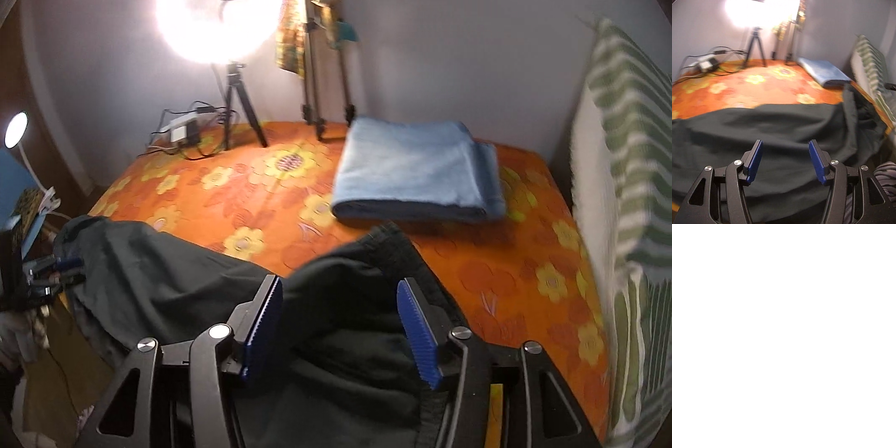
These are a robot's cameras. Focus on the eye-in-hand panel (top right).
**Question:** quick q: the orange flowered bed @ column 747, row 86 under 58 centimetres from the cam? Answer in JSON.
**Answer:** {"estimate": true}

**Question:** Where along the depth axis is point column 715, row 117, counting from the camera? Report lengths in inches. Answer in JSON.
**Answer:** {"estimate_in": 8.6}

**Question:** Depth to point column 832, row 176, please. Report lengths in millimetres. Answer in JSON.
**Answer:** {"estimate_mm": 61}

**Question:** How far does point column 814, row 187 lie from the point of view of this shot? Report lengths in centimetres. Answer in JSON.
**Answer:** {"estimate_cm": 15.5}

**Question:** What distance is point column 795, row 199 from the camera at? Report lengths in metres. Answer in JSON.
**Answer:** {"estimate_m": 0.135}

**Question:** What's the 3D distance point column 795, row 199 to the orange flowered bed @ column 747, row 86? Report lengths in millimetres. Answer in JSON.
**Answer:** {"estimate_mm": 343}

